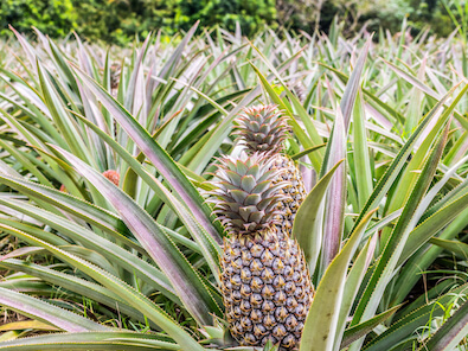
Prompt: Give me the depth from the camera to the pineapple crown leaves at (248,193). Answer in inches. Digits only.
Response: 29.2

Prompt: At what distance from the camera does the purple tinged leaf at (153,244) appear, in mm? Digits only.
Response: 868

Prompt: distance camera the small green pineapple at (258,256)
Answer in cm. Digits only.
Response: 76.0

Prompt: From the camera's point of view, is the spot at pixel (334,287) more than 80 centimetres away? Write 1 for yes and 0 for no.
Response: 0

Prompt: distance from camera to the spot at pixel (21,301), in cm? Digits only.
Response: 83.7

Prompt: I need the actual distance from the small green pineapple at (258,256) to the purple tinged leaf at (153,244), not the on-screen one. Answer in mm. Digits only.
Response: 186

